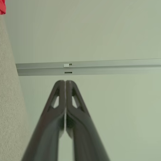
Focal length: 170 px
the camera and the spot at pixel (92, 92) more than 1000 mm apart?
no
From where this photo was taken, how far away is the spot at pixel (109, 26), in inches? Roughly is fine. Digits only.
27
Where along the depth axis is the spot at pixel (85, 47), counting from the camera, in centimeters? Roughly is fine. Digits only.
73
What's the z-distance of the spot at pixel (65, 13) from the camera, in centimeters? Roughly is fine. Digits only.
64
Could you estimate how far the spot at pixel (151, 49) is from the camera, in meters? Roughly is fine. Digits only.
0.74
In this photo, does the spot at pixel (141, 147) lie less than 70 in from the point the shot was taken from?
yes
